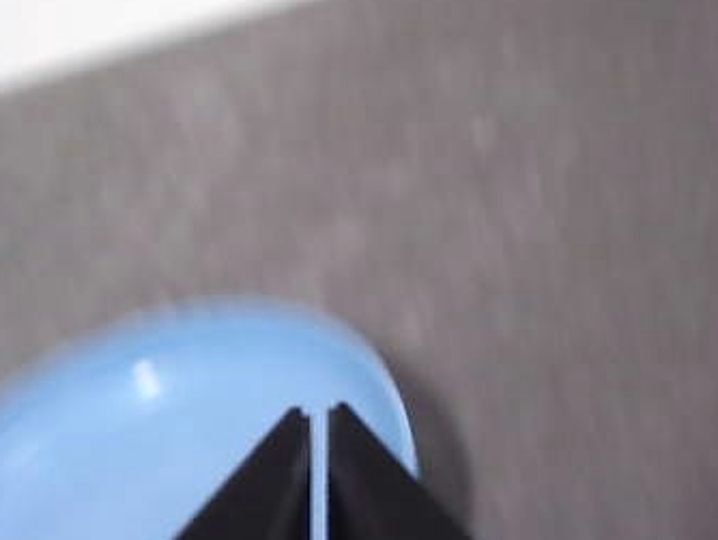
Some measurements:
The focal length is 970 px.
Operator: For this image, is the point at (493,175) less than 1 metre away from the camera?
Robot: yep
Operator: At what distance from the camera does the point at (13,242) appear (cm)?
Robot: 55 centimetres
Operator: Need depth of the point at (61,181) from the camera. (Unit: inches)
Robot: 24 inches
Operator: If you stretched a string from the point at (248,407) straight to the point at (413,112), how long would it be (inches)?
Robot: 9 inches
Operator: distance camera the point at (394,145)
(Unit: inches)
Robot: 20 inches
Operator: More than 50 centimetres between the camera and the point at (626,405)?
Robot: nope
